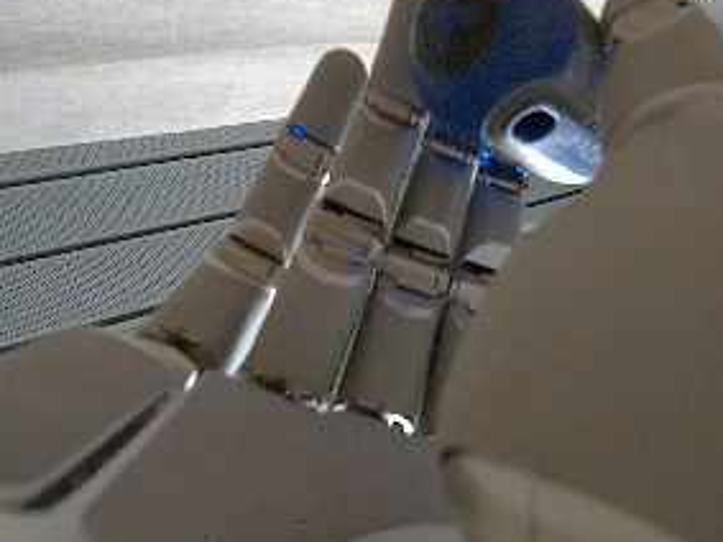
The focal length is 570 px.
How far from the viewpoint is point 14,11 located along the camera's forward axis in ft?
1.927

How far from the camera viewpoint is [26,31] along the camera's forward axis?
1.999ft

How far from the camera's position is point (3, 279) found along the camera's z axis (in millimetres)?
1424

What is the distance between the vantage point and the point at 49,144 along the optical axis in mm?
734

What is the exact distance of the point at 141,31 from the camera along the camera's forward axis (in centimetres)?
65.1
